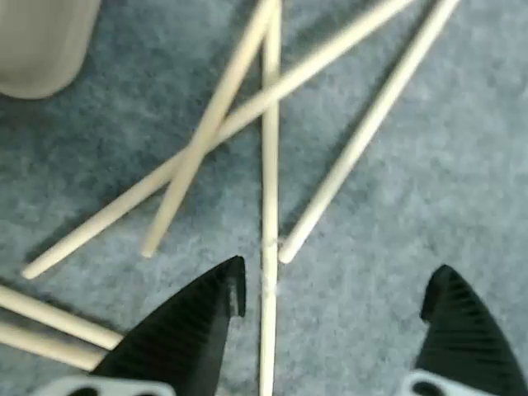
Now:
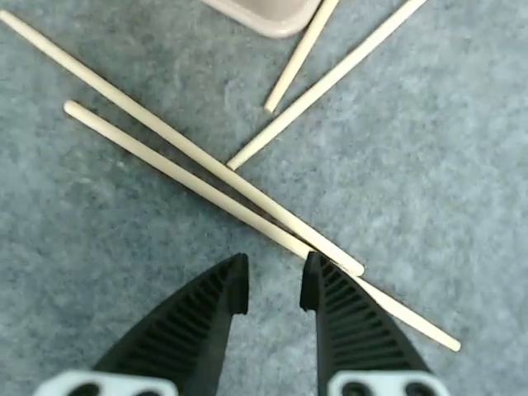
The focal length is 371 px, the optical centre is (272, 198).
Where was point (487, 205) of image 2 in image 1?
[343, 286]
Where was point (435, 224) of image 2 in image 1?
[284, 313]
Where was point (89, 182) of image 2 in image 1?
out of view
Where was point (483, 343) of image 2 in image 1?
out of view
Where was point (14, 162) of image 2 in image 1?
out of view
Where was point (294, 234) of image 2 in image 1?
hidden
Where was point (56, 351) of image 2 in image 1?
out of view
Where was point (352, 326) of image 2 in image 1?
on the gripper
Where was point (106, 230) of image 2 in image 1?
out of view
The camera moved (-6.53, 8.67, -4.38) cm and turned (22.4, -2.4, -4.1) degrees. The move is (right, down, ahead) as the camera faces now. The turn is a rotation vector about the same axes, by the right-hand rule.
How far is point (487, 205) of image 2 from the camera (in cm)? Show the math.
In image 1: (343, 286)
Lens distortion: small
Without the rotation = (343, 286) rotated by (-22.4, 2.4, 4.1) degrees = (362, 474)
Parallax in y = 474 - 205 = 269 px
Pixels from centre = 474 - 198 = 276 px
Depth = (focal length × move down - pixels from centre × move ahead) / parallax = (371 × 8.67 - 276 × (-4.38)) / 269 = (3216.57 - (-1208.88)) / 269 = 4425.45 / 269 = 16.5 cm
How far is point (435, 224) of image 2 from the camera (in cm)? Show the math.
In image 1: (284, 313)
Lens distortion: small
Without the rotation = (284, 313) rotated by (-22.4, 2.4, 4.1) degrees = (288, 507)
Parallax in y = 507 - 224 = 283 px
Pixels from centre = 507 - 198 = 309 px
Depth = (focal length × move down - pixels from centre × move ahead) / parallax = (371 × 8.67 - 309 × (-4.38)) / 283 = (3216.57 - (-1353.42)) / 283 = 4569.99 / 283 = 16.1 cm
